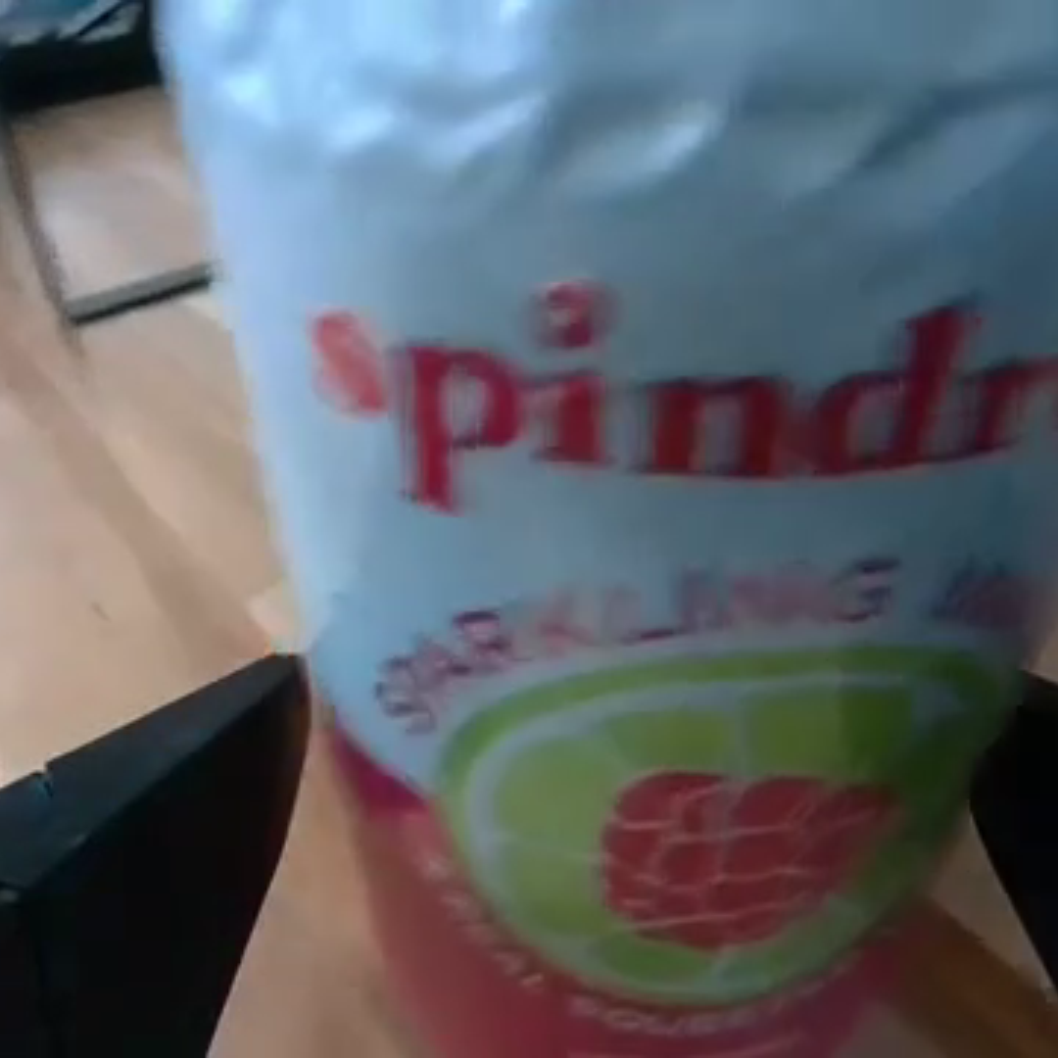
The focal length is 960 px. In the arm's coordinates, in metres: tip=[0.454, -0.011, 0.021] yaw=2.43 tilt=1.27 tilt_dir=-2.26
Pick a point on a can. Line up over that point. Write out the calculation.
Can: at (695, 592)
Where the gripper would land: (641, 868)
Gap right in the image ≈ 0.001 m
Gap up in the image ≈ -0.031 m (measured in the arm's xy plane; from this camera angle, the point appears above the landing spot)
Image right, in the arm's axes = (cos(yaw), sin(yaw)) = (cos(2.43), sin(2.43)) = (-0.757, 0.653)
Image up, in the arm's axes = (-sin(yaw), cos(yaw)) = (-0.653, -0.757)
Move = gap right * image right + gap up * image up = 0.001 * (-0.757, 0.653) + (-0.031) * (-0.653, -0.757) = (0.019, 0.024) m
Goal = tip + move = (0.454, -0.011) + (0.019, 0.024) = (0.473, 0.013) m
Distance to move = sqrt(0.019^2 + 0.024^2) = 0.031 m
Lined up to begin with (within 0.02 m)? 0.031 >= 0.02, so no
